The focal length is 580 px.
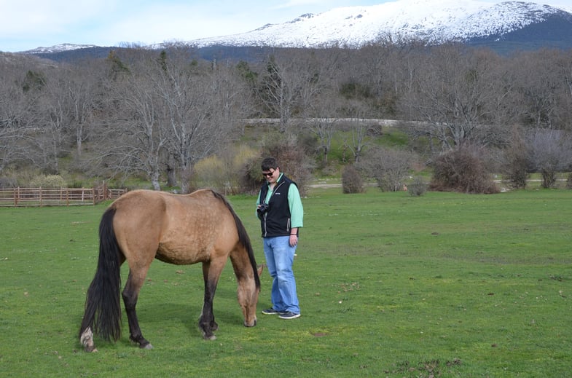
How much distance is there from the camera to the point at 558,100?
78.1m

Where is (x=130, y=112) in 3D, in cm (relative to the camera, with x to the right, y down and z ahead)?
(-1571, -774, 5847)

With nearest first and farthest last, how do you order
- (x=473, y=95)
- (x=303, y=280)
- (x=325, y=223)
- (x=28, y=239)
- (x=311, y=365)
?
(x=311, y=365) → (x=303, y=280) → (x=28, y=239) → (x=325, y=223) → (x=473, y=95)

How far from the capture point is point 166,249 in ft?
24.8

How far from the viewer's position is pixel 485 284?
35.6 ft

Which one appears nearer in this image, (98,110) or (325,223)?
(325,223)

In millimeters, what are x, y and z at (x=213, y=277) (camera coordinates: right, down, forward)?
(-993, 1211, 7871)

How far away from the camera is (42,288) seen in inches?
439

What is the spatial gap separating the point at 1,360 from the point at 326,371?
3706mm

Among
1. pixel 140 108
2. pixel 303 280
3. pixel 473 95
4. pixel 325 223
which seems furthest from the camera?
pixel 473 95

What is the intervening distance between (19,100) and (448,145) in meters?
48.0

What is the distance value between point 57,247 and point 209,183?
26.2 metres

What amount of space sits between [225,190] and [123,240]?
3642cm

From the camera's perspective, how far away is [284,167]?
4006cm

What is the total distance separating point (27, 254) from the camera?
16672mm

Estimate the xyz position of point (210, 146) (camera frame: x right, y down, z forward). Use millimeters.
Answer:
(-7068, -4010, 53875)

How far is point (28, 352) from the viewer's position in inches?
273

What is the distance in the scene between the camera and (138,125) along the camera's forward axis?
53.3 m

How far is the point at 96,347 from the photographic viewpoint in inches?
279

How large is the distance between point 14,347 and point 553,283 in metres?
9.10

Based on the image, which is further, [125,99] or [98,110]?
[98,110]

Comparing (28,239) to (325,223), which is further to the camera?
(325,223)

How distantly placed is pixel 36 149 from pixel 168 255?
59.8 m
